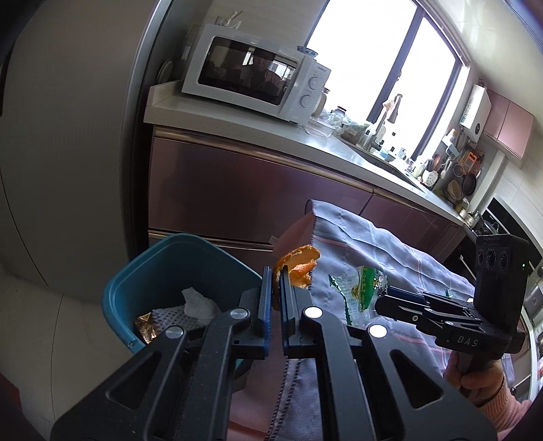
(1) What's the camera's distance to the point at (435, 143)? Give it in cm. Digits only.
Solution: 136.8
(2) Distance between the point at (178, 156) and the point at (370, 183) please
Give it in cm. Digits only.
Solution: 61.0
(3) Work out which of the point at (428, 229) and the point at (357, 247) is closer to the camera.
Solution: point at (357, 247)
(4) What's the distance from my viewpoint to the point at (96, 258)? Give it in cm. Digits only.
Solution: 44.5
(5) Identify the one closer to the camera: the point at (178, 156) or the point at (370, 183).
Solution: point at (178, 156)
